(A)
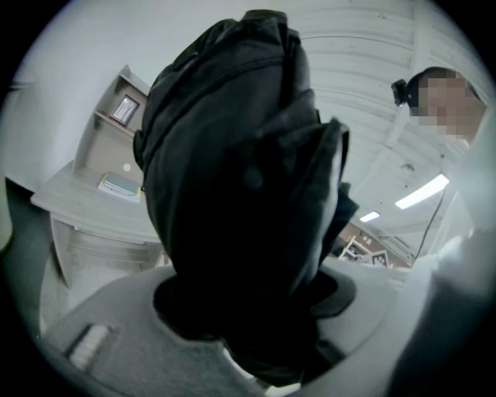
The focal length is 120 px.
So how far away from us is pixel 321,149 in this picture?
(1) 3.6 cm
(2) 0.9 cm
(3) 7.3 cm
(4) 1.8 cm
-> 3
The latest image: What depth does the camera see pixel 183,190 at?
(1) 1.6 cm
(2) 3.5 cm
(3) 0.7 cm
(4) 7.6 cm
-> 4
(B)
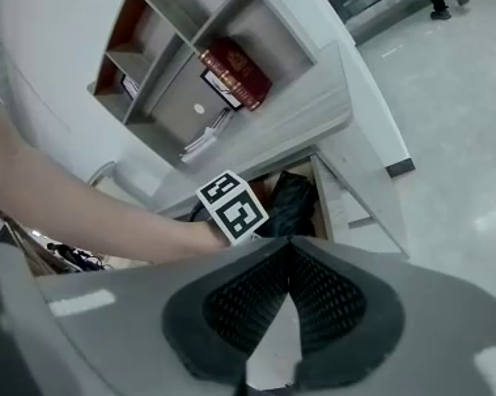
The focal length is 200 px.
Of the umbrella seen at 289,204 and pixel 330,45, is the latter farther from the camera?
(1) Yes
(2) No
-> 1
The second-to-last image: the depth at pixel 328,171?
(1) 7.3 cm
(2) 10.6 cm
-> 1
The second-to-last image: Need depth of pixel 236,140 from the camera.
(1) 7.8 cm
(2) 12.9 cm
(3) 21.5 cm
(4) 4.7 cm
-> 1
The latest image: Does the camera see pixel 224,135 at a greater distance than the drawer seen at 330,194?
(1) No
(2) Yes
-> 2
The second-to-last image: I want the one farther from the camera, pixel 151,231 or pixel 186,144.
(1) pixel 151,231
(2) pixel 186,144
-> 1
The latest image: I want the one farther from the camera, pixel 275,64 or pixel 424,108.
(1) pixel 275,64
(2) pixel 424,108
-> 2
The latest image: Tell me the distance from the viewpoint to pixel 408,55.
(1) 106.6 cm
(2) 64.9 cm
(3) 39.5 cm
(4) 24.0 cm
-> 1
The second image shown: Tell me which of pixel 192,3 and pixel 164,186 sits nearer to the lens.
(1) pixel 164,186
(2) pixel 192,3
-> 2
